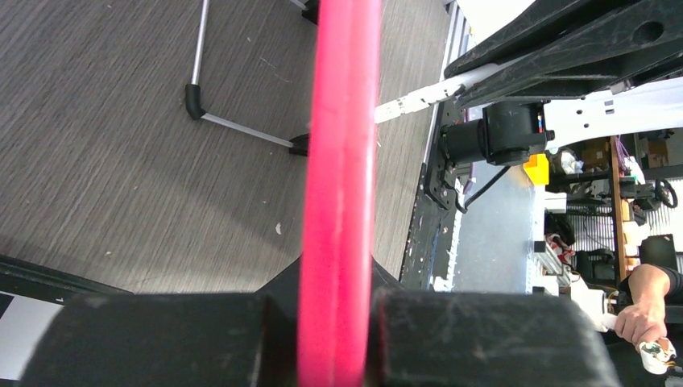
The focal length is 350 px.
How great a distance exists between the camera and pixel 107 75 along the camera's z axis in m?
0.225

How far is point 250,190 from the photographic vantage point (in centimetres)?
29.4

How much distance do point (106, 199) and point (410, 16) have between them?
1.601ft

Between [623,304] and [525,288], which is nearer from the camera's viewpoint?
[525,288]

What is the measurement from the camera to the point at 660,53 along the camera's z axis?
153mm

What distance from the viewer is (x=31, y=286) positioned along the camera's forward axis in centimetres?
17.4

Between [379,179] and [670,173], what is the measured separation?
10.555 ft

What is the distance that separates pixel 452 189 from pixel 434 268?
0.428 ft

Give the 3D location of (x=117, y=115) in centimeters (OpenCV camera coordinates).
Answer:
(-14.7, -5.3, 22.6)

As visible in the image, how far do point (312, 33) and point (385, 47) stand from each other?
0.446 ft

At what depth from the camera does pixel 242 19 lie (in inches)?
12.05

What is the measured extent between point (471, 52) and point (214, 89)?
198 mm

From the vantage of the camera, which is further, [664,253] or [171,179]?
[664,253]

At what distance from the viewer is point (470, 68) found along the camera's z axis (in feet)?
0.589

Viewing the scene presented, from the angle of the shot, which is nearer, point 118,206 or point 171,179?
point 118,206

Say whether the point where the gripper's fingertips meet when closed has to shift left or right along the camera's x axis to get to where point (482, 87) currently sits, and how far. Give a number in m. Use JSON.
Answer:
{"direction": "right", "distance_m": 0.074}

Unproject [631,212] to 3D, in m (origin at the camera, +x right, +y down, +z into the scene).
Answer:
(2.143, 0.122, 2.536)

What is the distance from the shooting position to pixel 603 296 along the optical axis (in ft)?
3.061

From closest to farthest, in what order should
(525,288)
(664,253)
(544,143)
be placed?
(544,143), (525,288), (664,253)

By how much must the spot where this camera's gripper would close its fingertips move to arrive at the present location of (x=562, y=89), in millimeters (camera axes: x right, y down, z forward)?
(123, -76, 39)

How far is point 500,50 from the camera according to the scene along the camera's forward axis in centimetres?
17.1

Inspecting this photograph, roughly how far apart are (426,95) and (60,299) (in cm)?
22.0

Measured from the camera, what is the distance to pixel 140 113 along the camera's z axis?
0.777ft

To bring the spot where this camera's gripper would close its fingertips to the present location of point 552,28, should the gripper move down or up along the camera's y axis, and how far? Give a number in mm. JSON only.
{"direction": "up", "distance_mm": 96}

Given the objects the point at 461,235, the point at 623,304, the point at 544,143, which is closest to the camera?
the point at 544,143

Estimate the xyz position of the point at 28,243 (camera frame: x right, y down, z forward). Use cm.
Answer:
(-17.1, 2.6, 18.9)

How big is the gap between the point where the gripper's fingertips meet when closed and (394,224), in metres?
0.299
